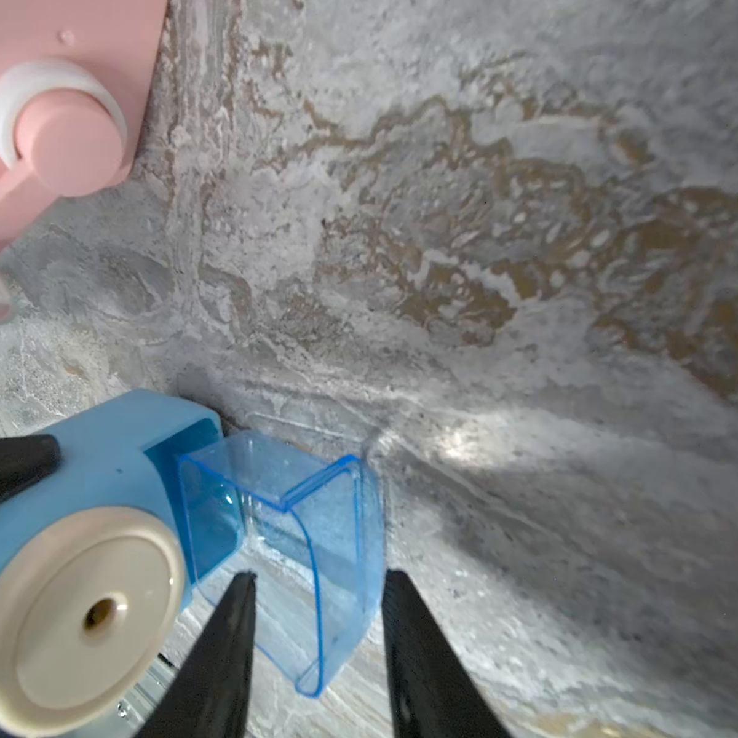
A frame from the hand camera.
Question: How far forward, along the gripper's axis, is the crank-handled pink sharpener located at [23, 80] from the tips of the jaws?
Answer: 6.3 centimetres

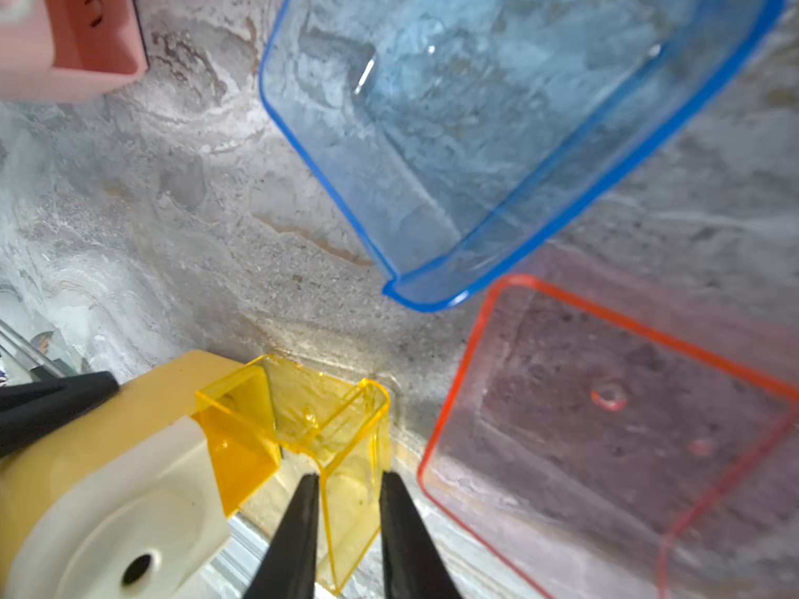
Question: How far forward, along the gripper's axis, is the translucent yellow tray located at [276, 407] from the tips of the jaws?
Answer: 3.6 centimetres

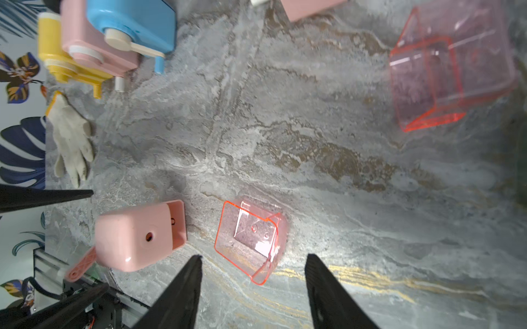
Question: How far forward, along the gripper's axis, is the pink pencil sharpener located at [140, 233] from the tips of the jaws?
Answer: 6.5 centimetres

